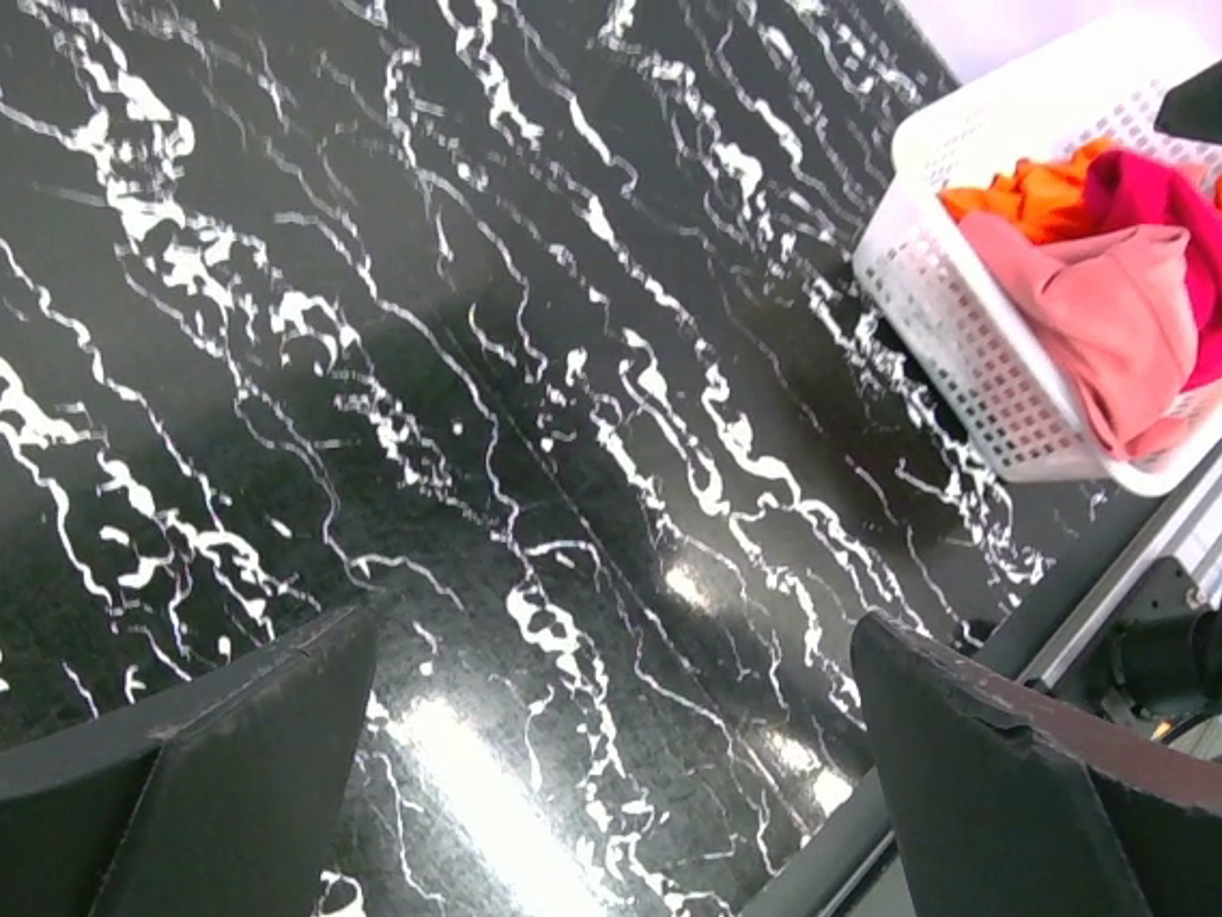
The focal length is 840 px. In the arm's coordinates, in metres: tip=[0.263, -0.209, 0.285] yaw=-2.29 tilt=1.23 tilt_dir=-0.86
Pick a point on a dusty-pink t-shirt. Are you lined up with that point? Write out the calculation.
Dusty-pink t-shirt: at (1104, 323)
Spot straight below the gripper: (402, 747)
Gap right in the image ≈ 0.322 m
Gap up in the image ≈ 0.217 m
Image right, in the arm's axes = (cos(yaw), sin(yaw)) = (cos(-2.29), sin(-2.29)) = (-0.659, -0.752)
Image up, in the arm's axes = (-sin(yaw), cos(yaw)) = (0.752, -0.659)
Move = gap right × image right + gap up × image up = 0.322 × (-0.659, -0.752) + 0.217 × (0.752, -0.659) = (-0.049, -0.385) m
New position = tip + move = (0.263, -0.209) + (-0.049, -0.385) = (0.214, -0.594) m
Length of the move = √((-0.049)² + (-0.385)²) = 0.388 m
Lined up (within 0.02 m)? 0.388 ≥ 0.02, so no
